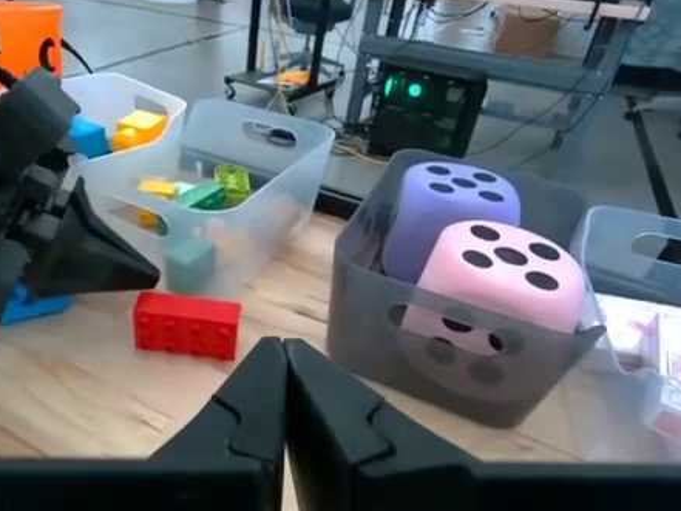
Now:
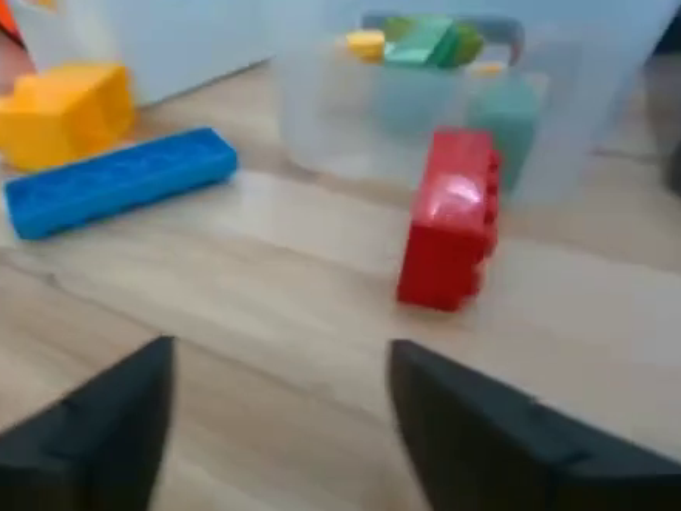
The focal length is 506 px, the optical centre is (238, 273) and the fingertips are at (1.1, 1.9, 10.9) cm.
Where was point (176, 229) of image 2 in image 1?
[19, 345]
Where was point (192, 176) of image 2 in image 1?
[40, 308]
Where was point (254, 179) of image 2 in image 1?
[81, 312]
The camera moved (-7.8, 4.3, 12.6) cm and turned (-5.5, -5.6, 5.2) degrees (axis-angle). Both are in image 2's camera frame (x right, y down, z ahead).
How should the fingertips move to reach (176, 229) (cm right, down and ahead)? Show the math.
In image 1: (19, 345)
Lens distortion: small
Corrected for the turn = (19, 345) rotated by (5.5, 5.6, -5.2) degrees = (82, 311)
Shift in x = 82 - 176 = -94 px
Pixels from centre = 82 - 238 = -156 px
Depth = (focal length × move right - pixels from centre × move ahead) / shift = (506 × (-7.8) - (-156) × 12.6) / (-94) = (-3946.8 - (-1965.6)) / (-94) = -1981.2 / (-94) = 21.1 cm
Right of the camera = (x - centre x) × depth / focal length = (176 - 238) × 21.1 / 506 = -2.6 cm
Down from the camera = (y - centre y) × depth / focal length = (229 - 273) × 21.1 / 506 = -1.8 cm
Offset = (right, down, depth) - fingertips = (-2.6, -1.8, 21.1) - (1.1, 1.9, 10.9) = (-3.7, -3.7, 10.2) cm
Between the fingers? no
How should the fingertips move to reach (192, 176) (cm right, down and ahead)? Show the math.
In image 1: (40, 308)
Lens distortion: small
Corrected for the turn = (40, 308) rotated by (5.5, 5.6, -5.2) degrees = (97, 274)
Shift in y = 274 - 176 = 98 px
Pixels from centre = 274 - 273 = 1 px
Depth = (focal length × move down - pixels from centre × move ahead) / shift = (506 × 4.3 - 1 × 12.6) / 98 = (2175.8 - 12.6) / 98 = 2163.2 / 98 = 22.1 cm
Right of the camera = (x - centre x) × depth / focal length = (192 - 238) × 22.1 / 506 = -2.0 cm
Down from the camera = (y - centre y) × depth / focal length = (176 - 273) × 22.1 / 506 = -4.2 cm
Offset = (right, down, depth) - fingertips = (-2.0, -4.2, 22.1) - (1.1, 1.9, 10.9) = (-3.1, -6.1, 11.2) cm
Between the fingers? no
